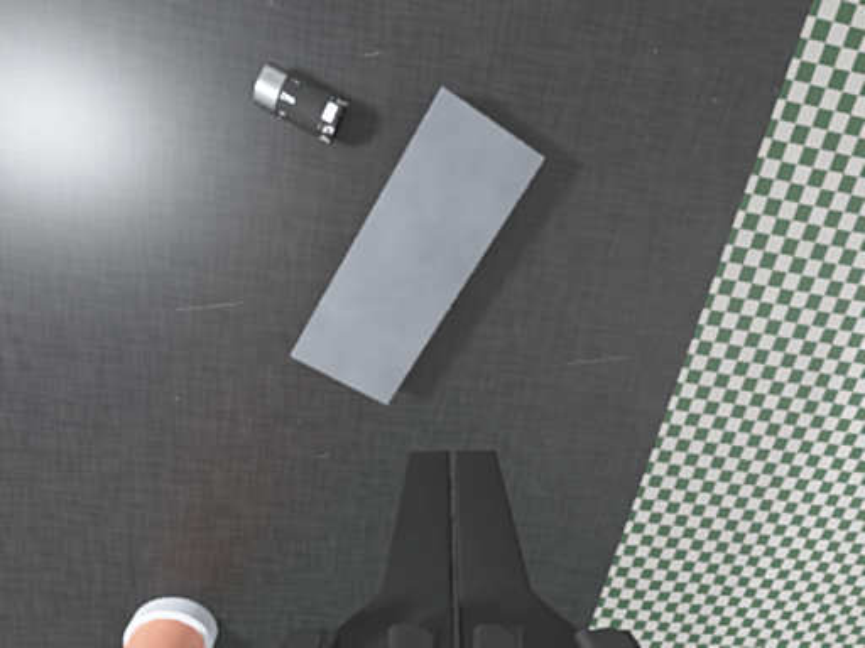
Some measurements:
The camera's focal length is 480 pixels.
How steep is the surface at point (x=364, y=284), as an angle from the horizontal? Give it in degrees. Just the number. 0
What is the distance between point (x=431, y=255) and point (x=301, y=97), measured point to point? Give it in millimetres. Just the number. 150
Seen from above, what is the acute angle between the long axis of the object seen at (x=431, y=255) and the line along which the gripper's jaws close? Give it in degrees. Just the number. 57
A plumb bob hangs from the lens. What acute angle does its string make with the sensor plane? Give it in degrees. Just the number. 71
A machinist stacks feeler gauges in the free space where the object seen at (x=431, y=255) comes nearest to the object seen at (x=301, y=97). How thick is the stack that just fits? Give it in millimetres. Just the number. 53
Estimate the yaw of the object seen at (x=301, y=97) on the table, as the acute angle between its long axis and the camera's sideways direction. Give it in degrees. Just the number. 27
